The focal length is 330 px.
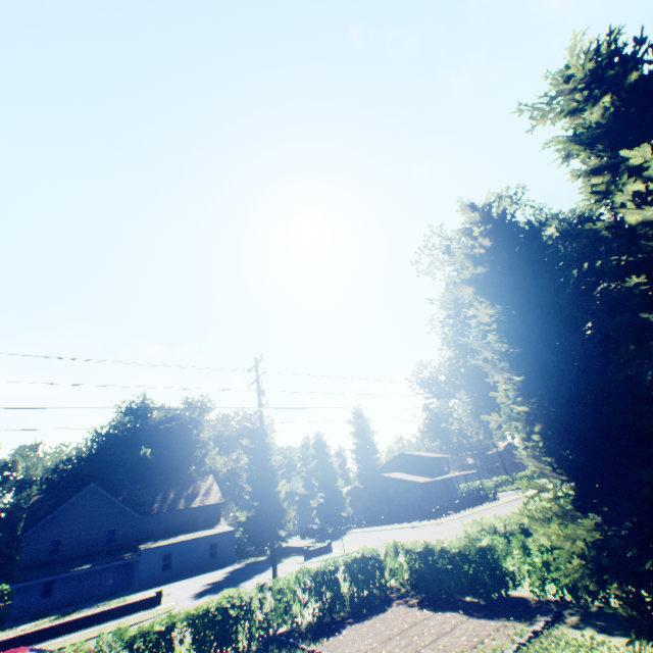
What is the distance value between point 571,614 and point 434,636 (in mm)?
3949

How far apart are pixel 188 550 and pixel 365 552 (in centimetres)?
3147

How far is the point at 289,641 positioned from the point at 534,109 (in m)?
18.7

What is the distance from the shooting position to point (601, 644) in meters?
7.54

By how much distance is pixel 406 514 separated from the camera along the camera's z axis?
42500mm

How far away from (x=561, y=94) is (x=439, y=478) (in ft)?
180

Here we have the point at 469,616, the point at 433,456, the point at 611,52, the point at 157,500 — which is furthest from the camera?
the point at 433,456

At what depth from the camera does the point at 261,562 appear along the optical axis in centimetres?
3378

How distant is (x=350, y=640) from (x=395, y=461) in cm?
5557

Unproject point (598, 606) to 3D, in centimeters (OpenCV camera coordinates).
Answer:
(768, 791, 923)

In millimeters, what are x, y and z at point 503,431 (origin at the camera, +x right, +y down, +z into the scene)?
(4969, 2935, 9164)

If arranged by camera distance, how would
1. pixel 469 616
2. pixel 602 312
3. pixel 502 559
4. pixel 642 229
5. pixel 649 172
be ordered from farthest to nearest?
pixel 602 312, pixel 502 559, pixel 469 616, pixel 642 229, pixel 649 172

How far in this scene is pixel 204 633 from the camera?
35.1 feet

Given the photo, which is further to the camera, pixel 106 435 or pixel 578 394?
pixel 106 435

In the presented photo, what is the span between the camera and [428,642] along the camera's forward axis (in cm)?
947

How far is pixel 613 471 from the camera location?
7695 mm

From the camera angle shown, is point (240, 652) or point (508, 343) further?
point (240, 652)

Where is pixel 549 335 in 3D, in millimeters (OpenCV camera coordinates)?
(5937, 231, 8695)

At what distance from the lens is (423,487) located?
5209cm

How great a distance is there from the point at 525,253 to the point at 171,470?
195ft

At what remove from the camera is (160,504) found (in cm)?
4209

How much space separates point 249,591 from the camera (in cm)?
1220

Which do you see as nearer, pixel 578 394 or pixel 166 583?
pixel 578 394
